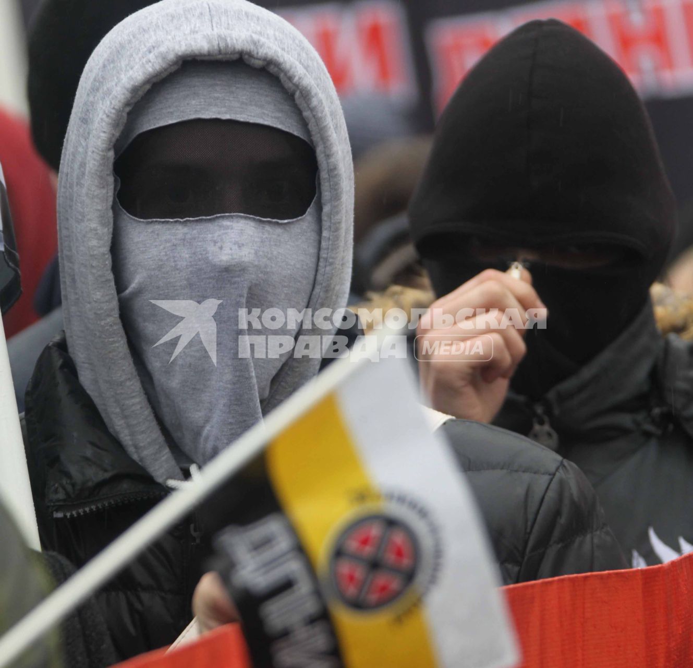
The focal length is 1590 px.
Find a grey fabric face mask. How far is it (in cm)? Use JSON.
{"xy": [211, 257], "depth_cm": 132.1}
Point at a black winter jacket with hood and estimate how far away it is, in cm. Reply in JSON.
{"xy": [170, 571], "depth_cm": 125.4}
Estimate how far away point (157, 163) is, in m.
1.343
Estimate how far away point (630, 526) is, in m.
1.473
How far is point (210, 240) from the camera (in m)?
1.328
